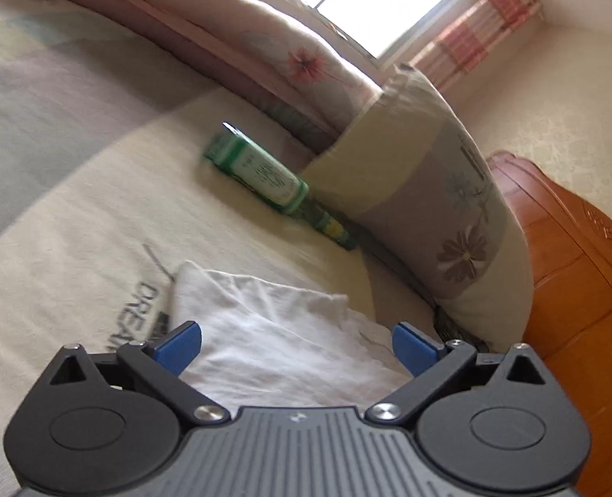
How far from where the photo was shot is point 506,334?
0.532m

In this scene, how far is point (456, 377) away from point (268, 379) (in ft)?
0.445

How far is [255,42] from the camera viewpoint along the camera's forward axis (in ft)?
1.510

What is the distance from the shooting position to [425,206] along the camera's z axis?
417 mm

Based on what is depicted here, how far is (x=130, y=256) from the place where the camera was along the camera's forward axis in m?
0.167

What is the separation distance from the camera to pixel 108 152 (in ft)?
0.652

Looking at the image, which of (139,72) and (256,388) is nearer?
(256,388)

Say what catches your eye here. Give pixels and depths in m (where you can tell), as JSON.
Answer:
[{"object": "white shirt", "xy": [268, 325], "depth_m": 0.215}, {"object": "wooden headboard", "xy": [575, 271]}]

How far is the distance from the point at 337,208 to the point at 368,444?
1.210ft

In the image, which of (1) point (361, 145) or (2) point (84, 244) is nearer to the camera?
(2) point (84, 244)

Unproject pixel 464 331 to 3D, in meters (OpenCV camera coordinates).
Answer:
(0.305, 0.158, 0.502)

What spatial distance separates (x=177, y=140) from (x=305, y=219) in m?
0.173

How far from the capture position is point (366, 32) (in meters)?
1.854

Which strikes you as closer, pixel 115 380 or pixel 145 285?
pixel 115 380

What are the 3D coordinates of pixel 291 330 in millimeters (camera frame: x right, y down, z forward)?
(-11, 64, 228)

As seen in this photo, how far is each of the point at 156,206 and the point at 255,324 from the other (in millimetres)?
116

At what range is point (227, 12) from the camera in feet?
1.377

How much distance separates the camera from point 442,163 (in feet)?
1.333
